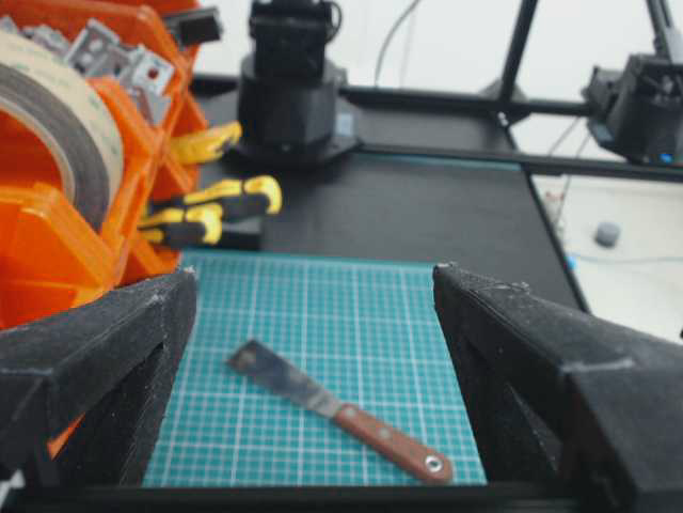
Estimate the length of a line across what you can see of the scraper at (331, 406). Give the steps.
Real size ~ 21.8 cm
Opposite edges: (237, 350), (452, 479)
Apparent size = sqrt((452 - 237)**2 + (479 - 350)**2) = 251 px
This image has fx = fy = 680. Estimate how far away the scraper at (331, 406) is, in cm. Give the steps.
Distance = focal length * real size / apparent size = 680 * 21.8 / 251 = 59.1 cm
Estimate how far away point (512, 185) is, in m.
0.936
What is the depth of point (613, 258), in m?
2.918
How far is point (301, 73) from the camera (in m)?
0.940
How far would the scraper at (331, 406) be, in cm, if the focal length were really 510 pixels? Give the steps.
Distance = focal length * real size / apparent size = 510 * 21.8 / 251 = 44.3 cm
